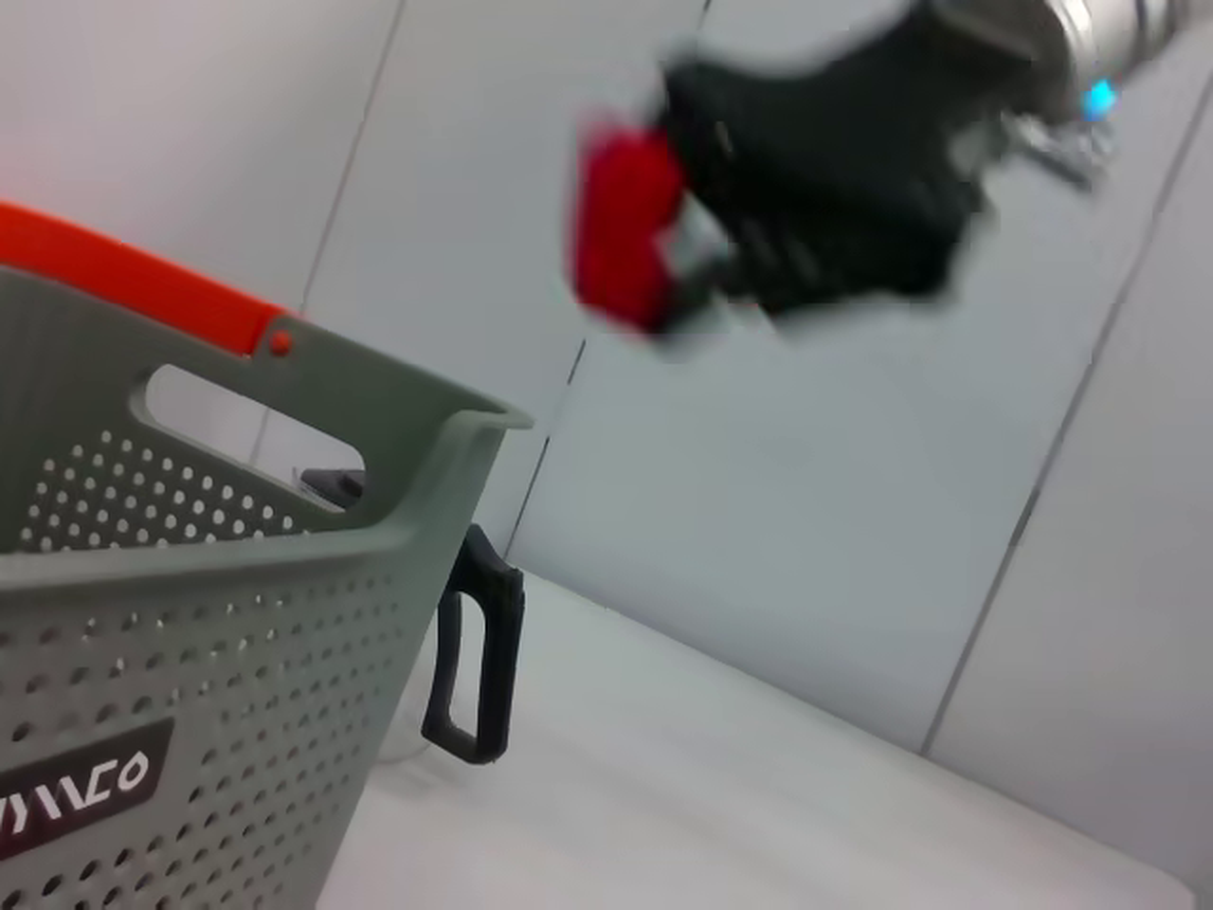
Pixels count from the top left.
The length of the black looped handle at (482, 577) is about 9.9 cm.
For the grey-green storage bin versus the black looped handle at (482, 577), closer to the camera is the grey-green storage bin.
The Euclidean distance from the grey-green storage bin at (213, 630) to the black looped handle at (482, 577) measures 25.3 cm.
